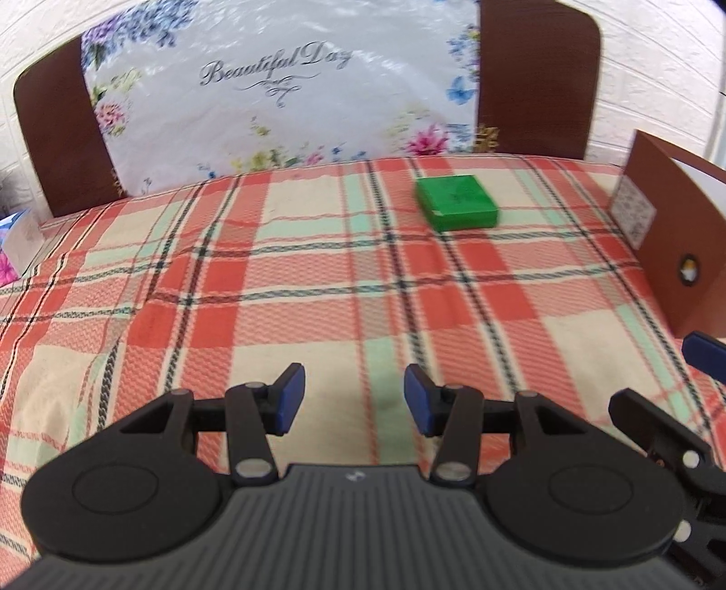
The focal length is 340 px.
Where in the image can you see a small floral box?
(18, 241)

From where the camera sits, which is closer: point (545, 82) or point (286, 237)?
point (286, 237)

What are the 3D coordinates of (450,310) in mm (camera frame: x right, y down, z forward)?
(62, 12, 209)

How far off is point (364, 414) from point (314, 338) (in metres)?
0.057

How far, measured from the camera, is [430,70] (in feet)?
1.052

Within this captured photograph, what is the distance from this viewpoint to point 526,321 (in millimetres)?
200

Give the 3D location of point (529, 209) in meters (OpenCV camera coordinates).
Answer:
(0.174, -0.081, 0.293)

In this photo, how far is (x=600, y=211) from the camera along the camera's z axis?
0.955 ft

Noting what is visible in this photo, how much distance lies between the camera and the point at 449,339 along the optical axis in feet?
0.636

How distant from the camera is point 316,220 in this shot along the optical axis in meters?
0.283

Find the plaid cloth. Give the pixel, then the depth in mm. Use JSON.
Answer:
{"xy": [318, 295], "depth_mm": 222}

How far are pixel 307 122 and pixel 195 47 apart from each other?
163 mm

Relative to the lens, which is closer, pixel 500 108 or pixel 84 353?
pixel 84 353

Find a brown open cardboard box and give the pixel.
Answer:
(672, 241)

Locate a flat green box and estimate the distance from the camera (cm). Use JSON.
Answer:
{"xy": [457, 201], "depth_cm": 26.8}

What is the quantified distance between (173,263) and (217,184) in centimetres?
15.3

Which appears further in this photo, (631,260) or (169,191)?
(169,191)

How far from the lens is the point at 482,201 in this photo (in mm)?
268

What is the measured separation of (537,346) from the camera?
0.186 meters

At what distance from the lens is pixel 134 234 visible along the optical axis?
0.951ft

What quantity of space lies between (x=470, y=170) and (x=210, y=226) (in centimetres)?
27.5
